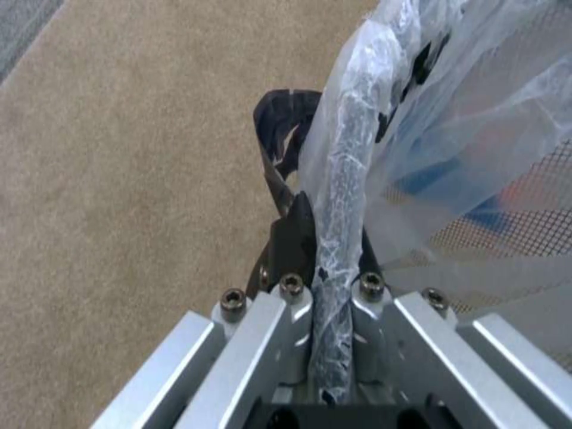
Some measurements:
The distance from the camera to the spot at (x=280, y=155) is 162 millimeters.
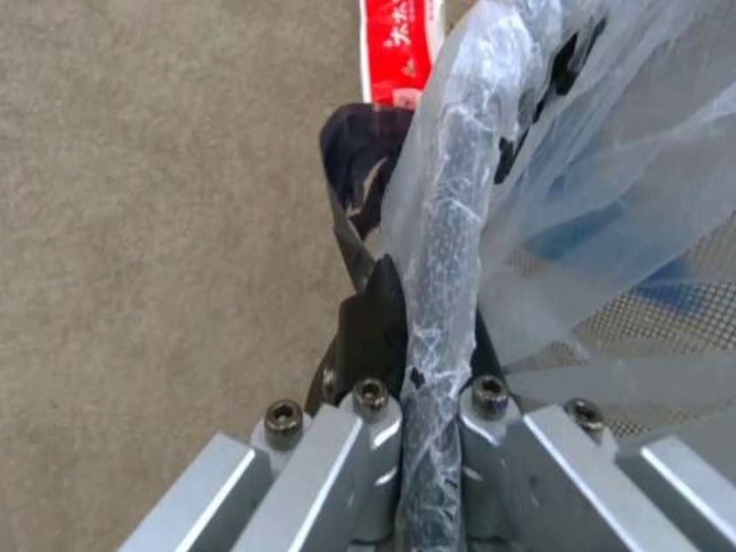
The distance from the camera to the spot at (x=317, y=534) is 68 millimeters.
